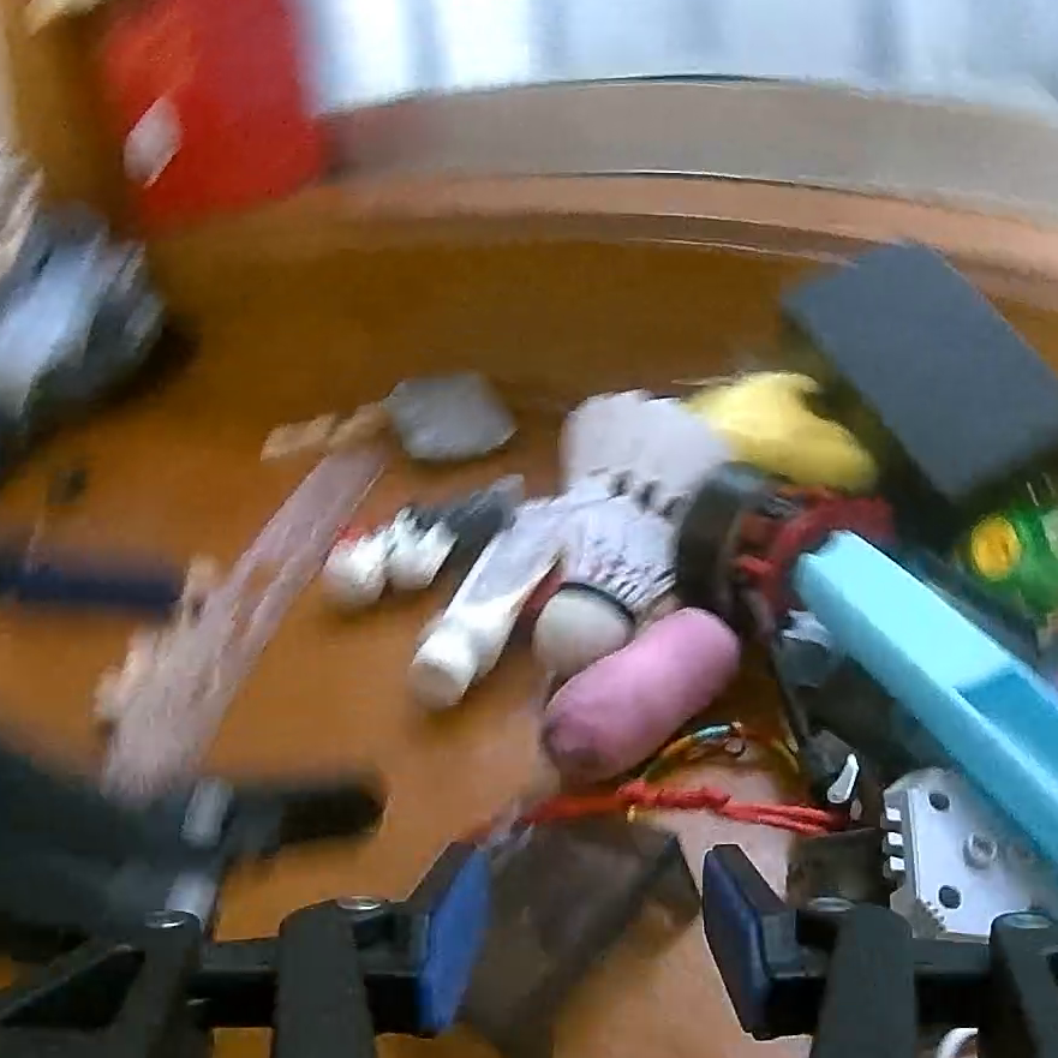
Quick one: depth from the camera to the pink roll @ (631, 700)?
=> Close to 22.3 centimeters.
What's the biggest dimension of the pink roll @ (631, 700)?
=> I make the pink roll @ (631, 700) about 5.9 centimeters.
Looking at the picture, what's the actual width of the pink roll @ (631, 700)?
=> I'd put it at 2.6 centimeters.
